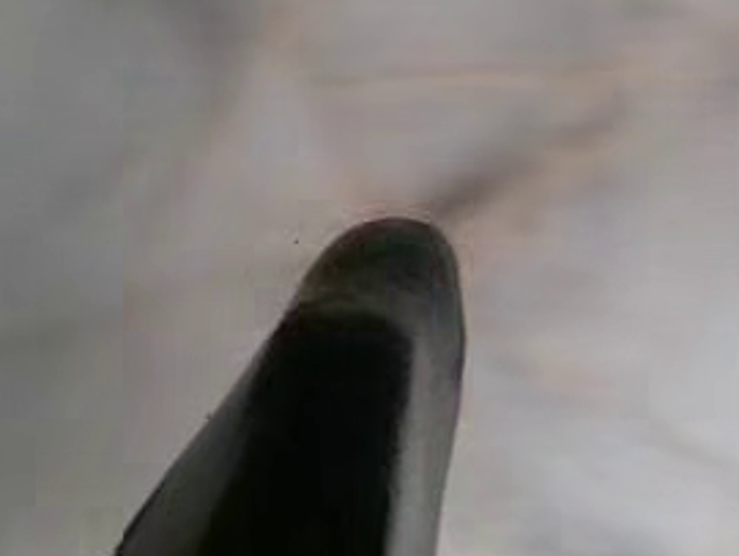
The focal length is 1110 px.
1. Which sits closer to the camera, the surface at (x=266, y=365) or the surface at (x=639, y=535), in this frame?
The surface at (x=266, y=365)
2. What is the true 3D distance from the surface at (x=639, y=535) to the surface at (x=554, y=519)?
~5.1 cm
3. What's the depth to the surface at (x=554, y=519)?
~65.0 cm
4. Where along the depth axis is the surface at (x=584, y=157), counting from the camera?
~70.2 cm
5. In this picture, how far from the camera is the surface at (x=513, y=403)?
~65.8 cm
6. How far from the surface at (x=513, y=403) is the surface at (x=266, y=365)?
~58.9 cm
